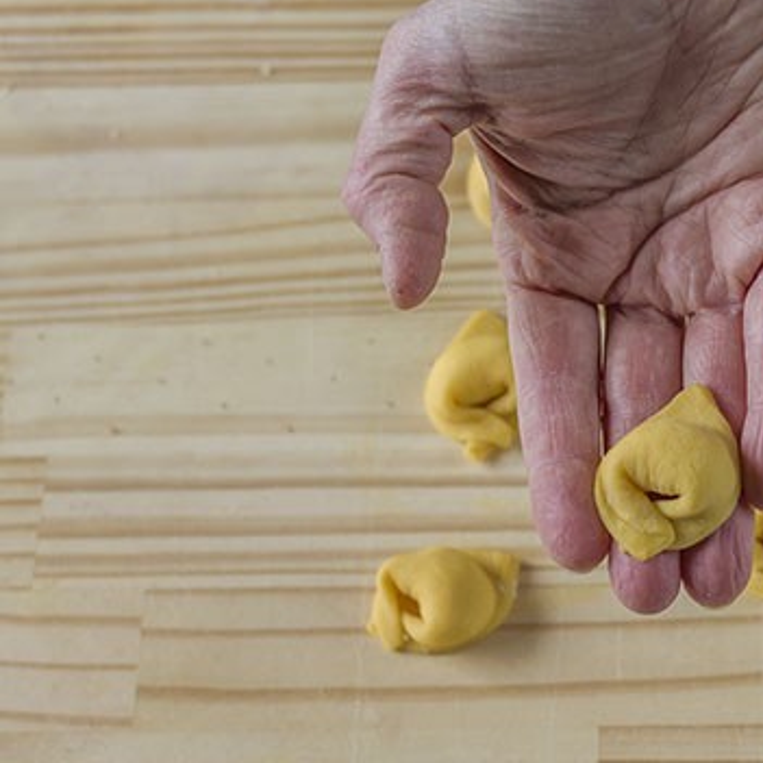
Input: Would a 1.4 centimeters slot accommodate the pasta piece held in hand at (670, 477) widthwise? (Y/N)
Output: N.
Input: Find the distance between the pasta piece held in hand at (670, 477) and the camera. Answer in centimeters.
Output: ~59 centimeters.
